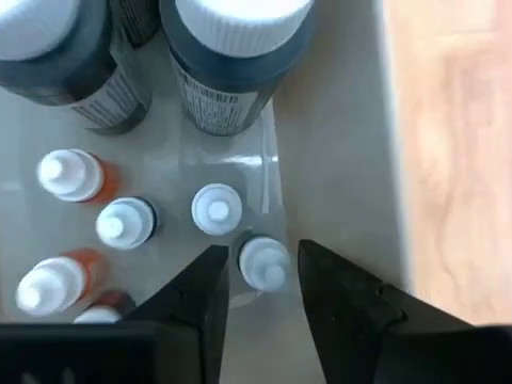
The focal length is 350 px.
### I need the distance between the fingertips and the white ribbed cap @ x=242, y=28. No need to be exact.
3 inches.

